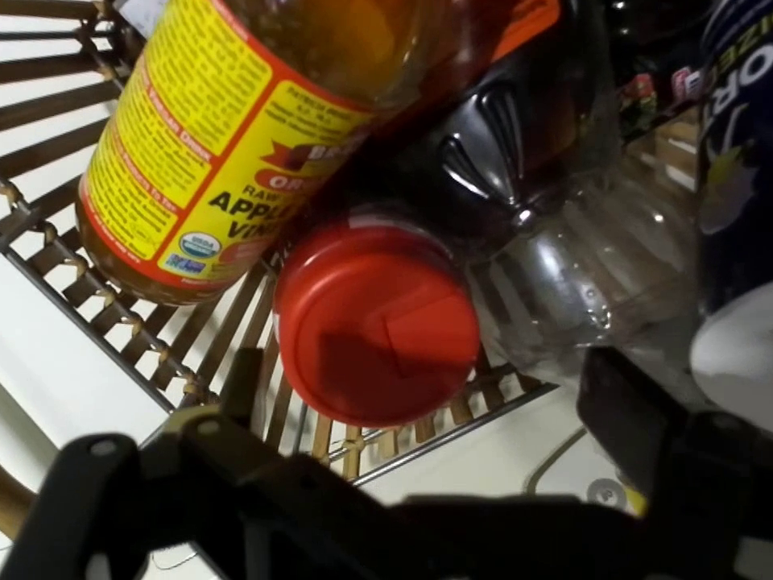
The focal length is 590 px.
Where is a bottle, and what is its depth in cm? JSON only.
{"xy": [266, 79], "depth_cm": 14.5}
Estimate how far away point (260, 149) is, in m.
0.161
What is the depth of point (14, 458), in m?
0.382
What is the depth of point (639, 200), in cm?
24.1
